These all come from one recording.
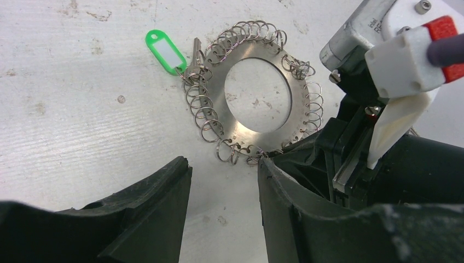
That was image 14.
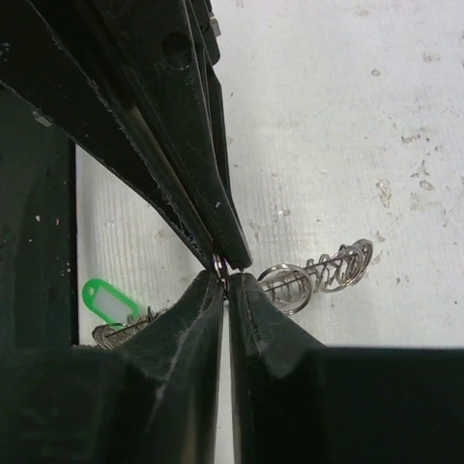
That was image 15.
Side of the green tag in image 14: left.
